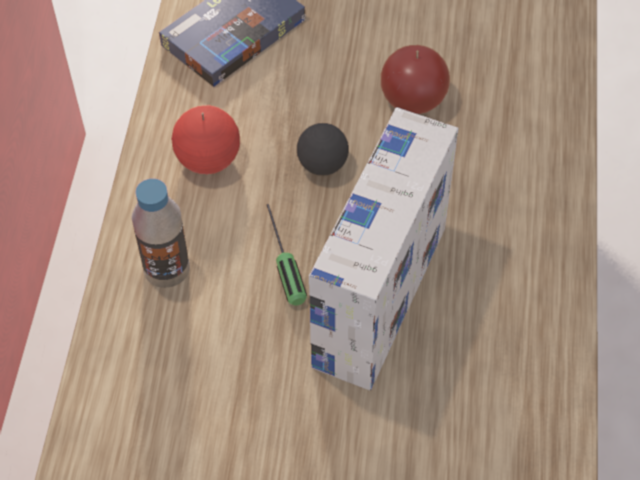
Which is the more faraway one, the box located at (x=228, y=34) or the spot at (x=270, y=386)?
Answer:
the box located at (x=228, y=34)
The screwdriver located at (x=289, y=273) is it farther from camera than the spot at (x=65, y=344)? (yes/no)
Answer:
no
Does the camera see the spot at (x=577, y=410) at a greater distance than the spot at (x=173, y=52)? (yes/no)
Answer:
no
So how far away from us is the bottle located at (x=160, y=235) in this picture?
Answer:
approximately 1.21 metres
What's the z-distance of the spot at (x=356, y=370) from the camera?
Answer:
approximately 1.20 metres
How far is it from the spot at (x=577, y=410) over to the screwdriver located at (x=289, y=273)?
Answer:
approximately 0.31 metres
